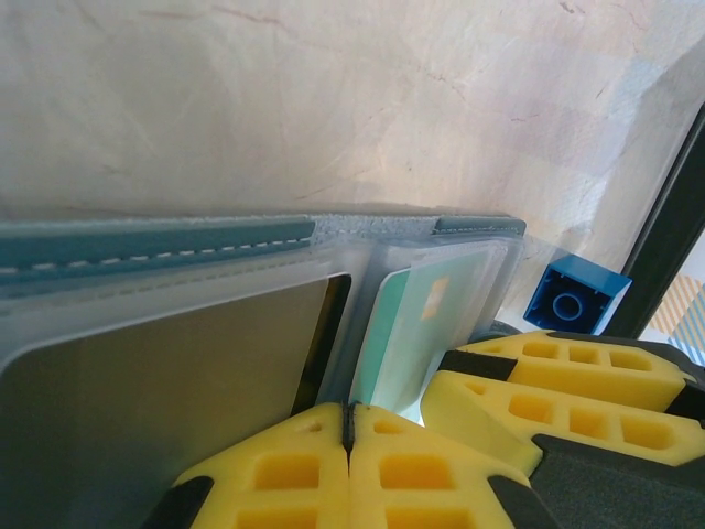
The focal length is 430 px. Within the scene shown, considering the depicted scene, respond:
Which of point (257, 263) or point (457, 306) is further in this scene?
point (457, 306)

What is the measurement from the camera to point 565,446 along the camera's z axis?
8.9 cm

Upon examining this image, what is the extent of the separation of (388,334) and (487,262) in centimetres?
4.8

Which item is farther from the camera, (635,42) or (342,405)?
(635,42)

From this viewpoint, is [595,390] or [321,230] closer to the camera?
[321,230]

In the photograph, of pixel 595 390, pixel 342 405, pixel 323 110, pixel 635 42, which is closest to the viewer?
pixel 323 110

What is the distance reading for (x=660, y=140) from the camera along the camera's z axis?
0.27 m

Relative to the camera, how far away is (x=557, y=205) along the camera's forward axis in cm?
17.5

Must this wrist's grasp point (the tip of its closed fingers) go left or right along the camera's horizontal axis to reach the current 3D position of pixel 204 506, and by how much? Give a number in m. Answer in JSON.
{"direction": "left", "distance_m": 0.019}

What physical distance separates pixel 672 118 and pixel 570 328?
165mm

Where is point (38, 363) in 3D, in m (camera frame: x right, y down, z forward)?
(-0.033, 0.010, 0.046)

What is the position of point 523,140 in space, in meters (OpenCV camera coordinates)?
(0.050, -0.035, 0.121)

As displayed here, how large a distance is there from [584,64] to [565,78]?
1.2cm

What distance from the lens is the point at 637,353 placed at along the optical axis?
12.7 centimetres

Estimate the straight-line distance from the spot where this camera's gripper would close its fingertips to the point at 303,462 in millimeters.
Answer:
25

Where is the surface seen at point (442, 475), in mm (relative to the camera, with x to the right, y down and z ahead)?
(15, 33, 68)

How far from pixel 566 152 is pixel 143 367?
152mm

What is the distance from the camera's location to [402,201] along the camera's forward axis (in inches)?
3.59

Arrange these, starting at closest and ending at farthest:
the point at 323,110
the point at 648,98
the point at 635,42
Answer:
the point at 323,110 < the point at 635,42 < the point at 648,98

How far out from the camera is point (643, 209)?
0.37 m

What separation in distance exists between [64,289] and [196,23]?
0.107 feet

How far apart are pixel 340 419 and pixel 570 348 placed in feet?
0.28

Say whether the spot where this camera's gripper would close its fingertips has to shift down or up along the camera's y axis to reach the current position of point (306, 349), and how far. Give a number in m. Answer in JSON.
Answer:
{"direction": "up", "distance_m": 0.020}

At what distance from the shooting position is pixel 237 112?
2.14 inches

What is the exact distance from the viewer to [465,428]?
10.9 centimetres

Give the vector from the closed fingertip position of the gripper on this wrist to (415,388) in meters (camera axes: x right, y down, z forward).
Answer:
(0.019, 0.000, 0.030)

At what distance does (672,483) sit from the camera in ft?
0.26
